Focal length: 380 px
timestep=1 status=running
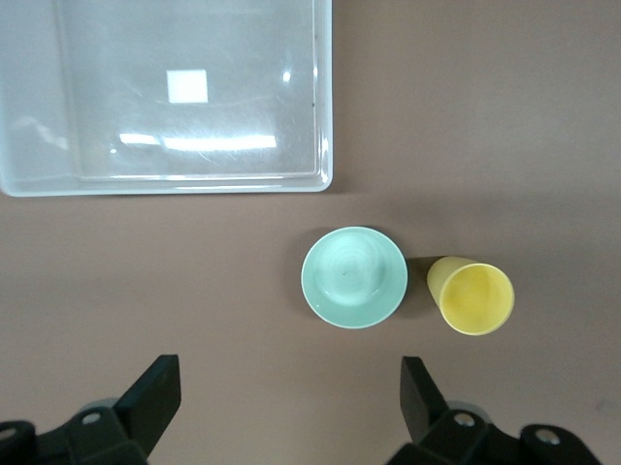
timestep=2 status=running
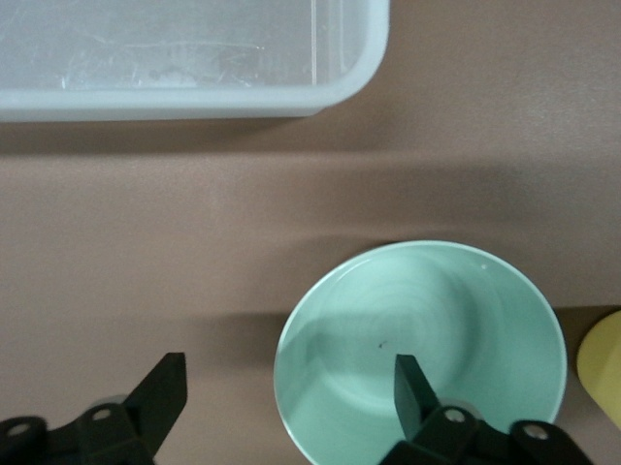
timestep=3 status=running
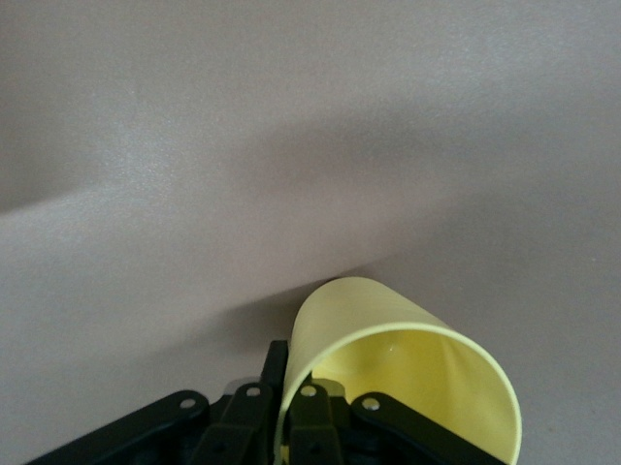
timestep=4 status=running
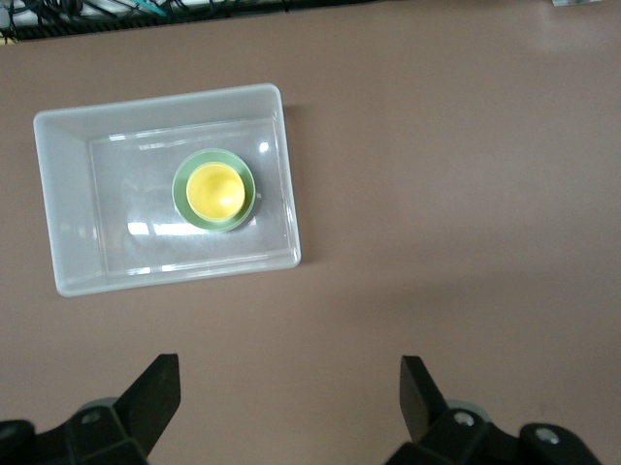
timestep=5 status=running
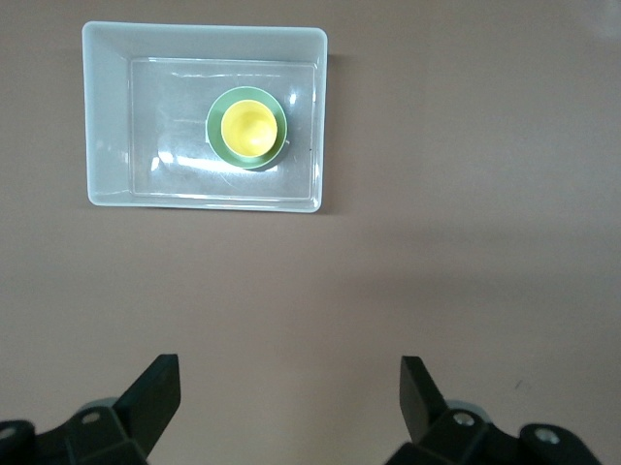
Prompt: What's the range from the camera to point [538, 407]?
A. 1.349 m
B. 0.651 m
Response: B

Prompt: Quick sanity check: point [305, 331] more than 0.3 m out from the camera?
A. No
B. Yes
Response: B

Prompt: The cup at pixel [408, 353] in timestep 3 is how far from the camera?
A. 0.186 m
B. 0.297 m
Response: A

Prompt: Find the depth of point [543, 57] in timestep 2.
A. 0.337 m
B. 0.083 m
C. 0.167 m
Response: C

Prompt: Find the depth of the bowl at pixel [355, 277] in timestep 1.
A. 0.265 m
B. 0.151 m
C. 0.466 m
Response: C

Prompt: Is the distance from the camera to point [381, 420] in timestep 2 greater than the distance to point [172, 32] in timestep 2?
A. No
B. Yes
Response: B

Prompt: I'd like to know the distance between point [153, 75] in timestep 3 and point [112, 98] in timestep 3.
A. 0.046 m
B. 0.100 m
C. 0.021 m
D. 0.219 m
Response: C

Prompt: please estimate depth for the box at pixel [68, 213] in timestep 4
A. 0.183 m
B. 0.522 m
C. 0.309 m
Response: B

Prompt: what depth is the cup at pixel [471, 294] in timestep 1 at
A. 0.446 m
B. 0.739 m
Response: A

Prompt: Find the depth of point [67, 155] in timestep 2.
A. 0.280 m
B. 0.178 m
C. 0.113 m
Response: B

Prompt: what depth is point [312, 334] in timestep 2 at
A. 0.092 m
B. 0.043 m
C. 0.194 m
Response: C

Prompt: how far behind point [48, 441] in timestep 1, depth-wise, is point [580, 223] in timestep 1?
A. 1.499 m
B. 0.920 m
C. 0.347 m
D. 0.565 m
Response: C

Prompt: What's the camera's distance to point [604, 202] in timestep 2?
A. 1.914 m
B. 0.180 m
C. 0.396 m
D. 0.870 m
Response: B

